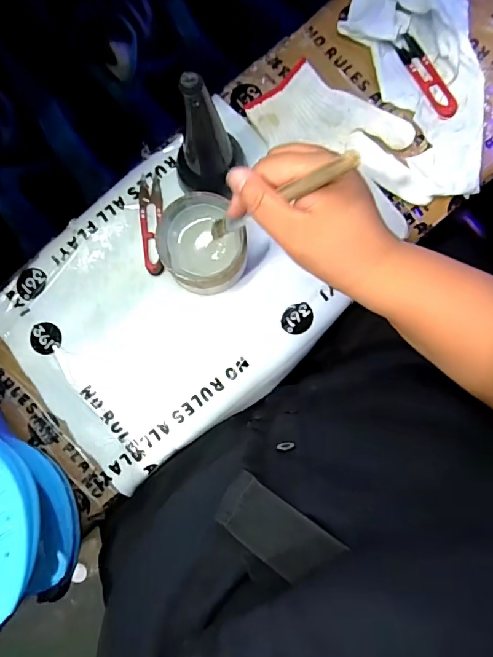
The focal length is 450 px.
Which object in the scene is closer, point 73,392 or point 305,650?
point 305,650

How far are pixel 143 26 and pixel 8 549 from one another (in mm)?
532

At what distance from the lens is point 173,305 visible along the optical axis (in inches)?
17.79

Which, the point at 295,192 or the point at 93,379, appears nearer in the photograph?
the point at 295,192

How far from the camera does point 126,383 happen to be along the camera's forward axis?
44.5 cm

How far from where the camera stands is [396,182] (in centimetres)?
46.1

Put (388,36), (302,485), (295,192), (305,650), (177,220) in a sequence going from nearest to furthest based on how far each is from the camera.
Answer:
(305,650), (302,485), (295,192), (177,220), (388,36)

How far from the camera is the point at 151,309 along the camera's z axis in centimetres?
45.3

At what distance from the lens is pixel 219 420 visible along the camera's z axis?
0.443 metres

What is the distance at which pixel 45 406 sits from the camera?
0.444 meters

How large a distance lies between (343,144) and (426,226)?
11.9 cm

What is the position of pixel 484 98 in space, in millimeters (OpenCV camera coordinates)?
(233, -226, 461)

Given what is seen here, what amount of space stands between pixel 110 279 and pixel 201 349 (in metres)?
0.118

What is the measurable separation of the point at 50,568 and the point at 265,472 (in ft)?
0.833

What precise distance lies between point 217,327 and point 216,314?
0.041 ft

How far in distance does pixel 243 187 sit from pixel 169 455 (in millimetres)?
268

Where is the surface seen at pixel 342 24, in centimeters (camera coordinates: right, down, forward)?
(9.7, -31.0, 47.7)

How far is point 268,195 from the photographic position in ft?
0.963

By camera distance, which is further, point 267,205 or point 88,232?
point 88,232

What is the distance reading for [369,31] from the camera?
1.548ft

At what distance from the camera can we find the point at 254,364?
44.4 cm

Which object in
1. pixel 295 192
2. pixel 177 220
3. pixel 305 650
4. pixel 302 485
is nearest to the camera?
pixel 305 650

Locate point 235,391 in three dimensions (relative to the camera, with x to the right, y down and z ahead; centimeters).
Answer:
(-1.2, 6.2, 44.1)
